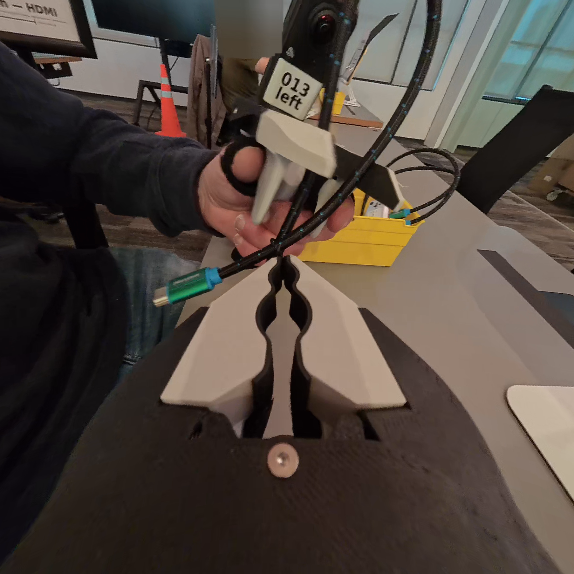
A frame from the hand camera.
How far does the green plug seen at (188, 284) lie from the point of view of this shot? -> The z-distance from the camera to the green plug seen at (188, 284) is 5.3 inches.
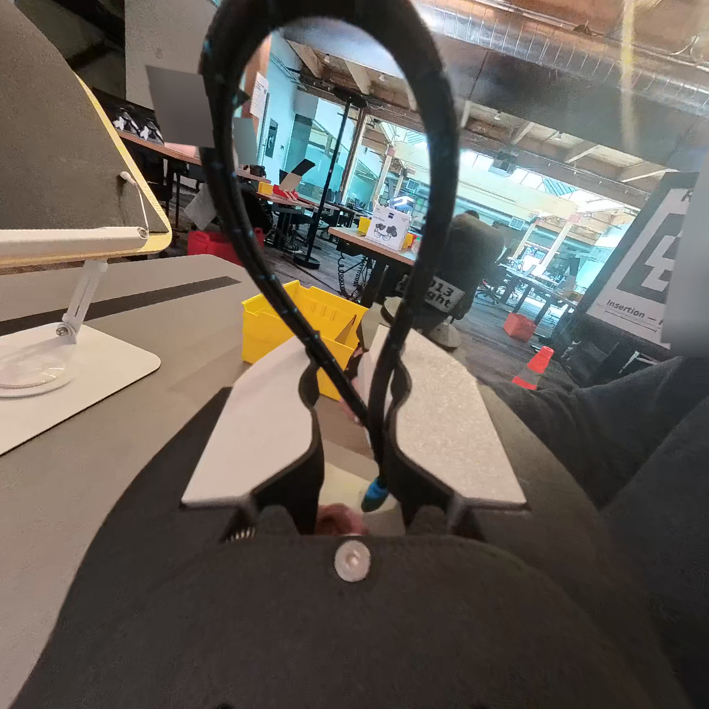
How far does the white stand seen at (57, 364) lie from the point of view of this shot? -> The z-distance from the camera to the white stand seen at (57, 364) is 13.8 inches.
